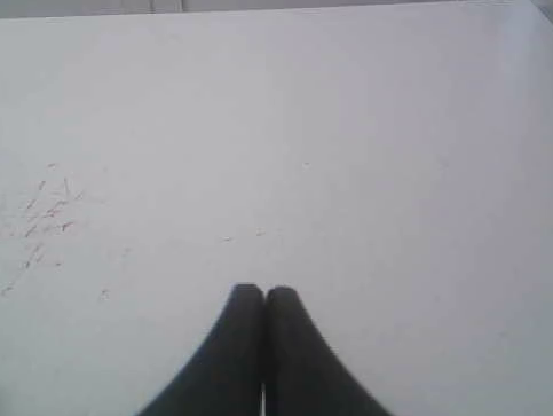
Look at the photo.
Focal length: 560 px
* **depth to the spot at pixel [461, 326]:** 30.7cm
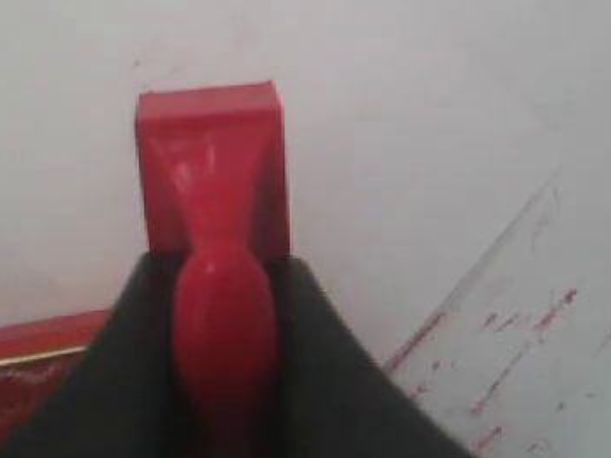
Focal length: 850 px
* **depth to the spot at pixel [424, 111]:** 19.6cm
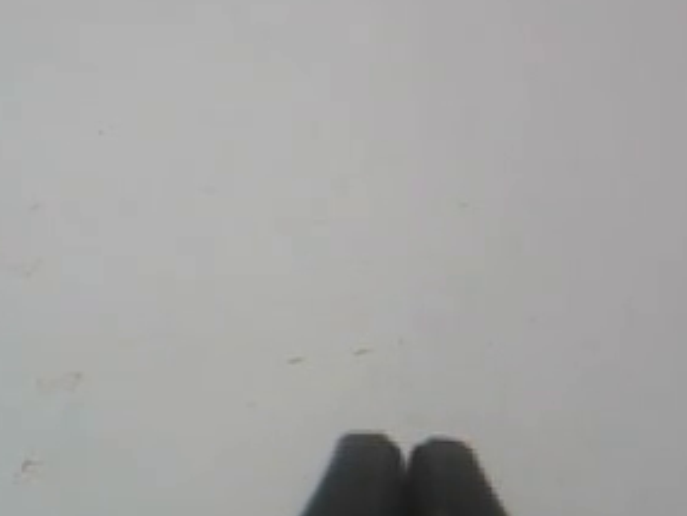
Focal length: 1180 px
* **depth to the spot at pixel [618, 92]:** 48.5cm
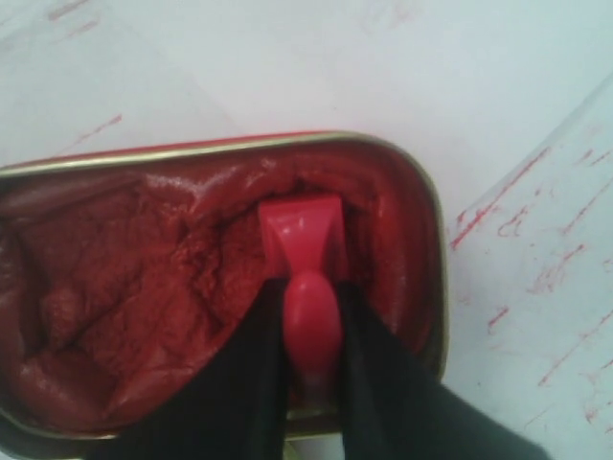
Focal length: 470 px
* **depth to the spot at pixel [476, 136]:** 11.2cm
